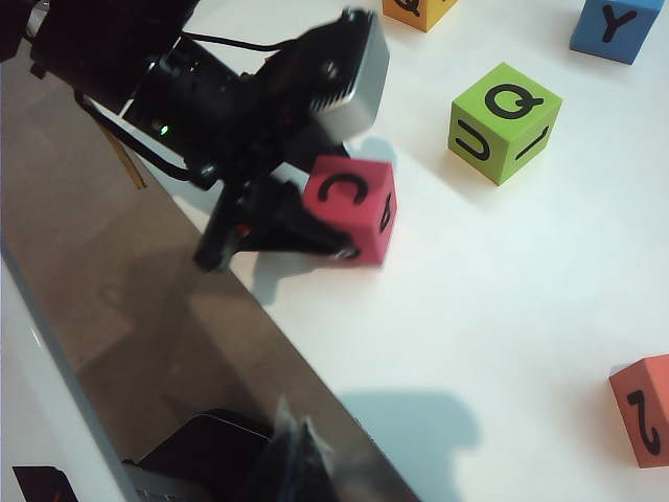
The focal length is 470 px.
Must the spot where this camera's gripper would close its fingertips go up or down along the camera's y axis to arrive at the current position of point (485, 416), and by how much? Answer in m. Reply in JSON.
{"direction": "down", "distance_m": 0.062}

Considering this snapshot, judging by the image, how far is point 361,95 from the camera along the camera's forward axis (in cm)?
21.0

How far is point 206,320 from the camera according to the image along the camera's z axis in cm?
115.8

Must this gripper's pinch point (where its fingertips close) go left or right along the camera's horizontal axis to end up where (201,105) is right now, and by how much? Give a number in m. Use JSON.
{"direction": "left", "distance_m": 0.063}

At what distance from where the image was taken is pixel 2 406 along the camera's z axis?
12.74 inches

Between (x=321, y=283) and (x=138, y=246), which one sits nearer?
(x=321, y=283)

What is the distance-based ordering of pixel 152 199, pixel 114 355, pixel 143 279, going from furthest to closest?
pixel 152 199, pixel 143 279, pixel 114 355

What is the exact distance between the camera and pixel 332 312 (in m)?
0.33

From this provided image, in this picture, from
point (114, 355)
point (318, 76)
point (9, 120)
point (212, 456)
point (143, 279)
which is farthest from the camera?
point (9, 120)

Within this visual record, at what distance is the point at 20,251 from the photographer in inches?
52.50

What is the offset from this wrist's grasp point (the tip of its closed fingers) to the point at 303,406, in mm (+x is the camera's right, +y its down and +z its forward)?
(-71, 303, 937)

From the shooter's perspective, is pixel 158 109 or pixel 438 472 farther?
pixel 438 472

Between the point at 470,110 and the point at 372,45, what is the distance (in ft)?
0.43

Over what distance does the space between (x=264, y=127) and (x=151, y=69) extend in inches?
2.41

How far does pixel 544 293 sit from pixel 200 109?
237mm

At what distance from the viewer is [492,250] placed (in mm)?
329

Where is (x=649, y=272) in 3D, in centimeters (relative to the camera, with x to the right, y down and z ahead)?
(19.9, 1.5, 30.7)

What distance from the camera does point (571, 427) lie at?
10.83 inches

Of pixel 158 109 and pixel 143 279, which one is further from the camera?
pixel 143 279

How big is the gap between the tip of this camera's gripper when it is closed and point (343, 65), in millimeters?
161

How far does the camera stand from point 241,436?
3.111 ft

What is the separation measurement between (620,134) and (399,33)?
0.672 ft

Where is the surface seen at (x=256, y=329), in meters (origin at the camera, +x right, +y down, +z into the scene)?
(-0.199, 0.191, 1.126)

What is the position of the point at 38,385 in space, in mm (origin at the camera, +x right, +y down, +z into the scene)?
(-207, 93, 326)

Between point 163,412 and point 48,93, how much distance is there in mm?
1194

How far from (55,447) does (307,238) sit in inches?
8.30

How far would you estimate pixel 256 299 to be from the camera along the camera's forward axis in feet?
1.11
